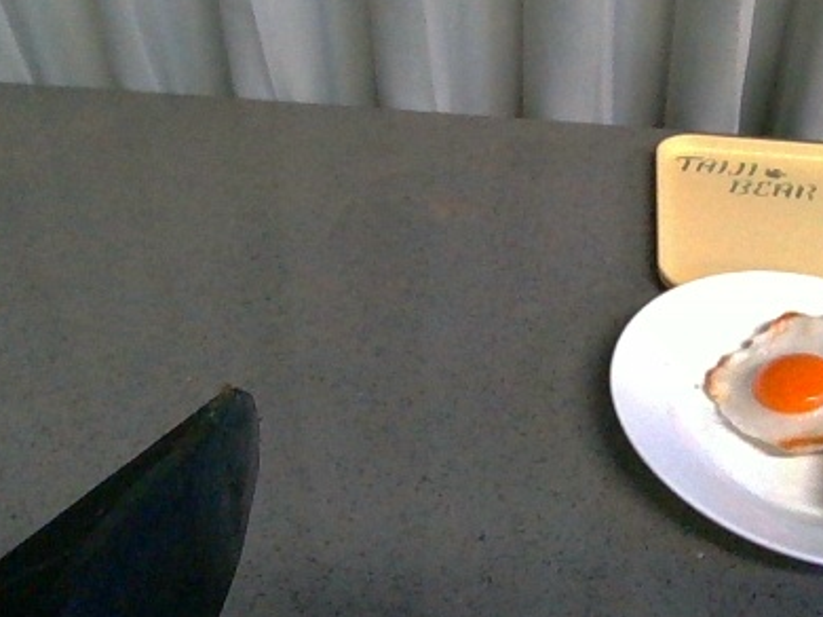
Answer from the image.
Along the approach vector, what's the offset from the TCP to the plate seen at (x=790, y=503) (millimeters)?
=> 196 millimeters.
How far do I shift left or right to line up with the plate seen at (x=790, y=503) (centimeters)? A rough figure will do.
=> Right 12 centimeters.
